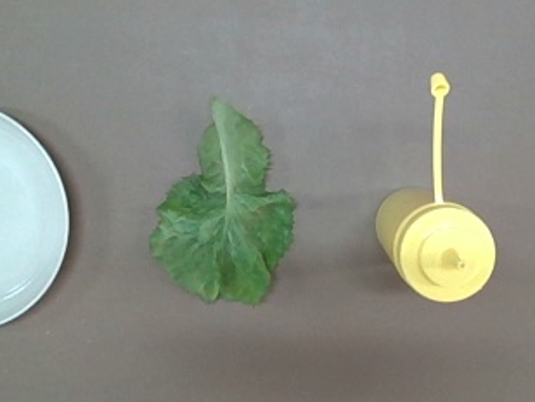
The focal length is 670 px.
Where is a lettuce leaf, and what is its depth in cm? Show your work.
Position in the image: (224, 234)
Opposite edges: (190, 292), (266, 146)
Size in the image = sqrt((266 - 190)^2 + (292 - 146)^2) = 165 px
Actual size: about 14.3 cm
Depth = focal length * actual size / size in the image = 670 * 14.3 / 165 = 58.1 cm
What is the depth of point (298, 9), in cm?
56.5
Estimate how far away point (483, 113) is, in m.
0.576
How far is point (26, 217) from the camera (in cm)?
58.0
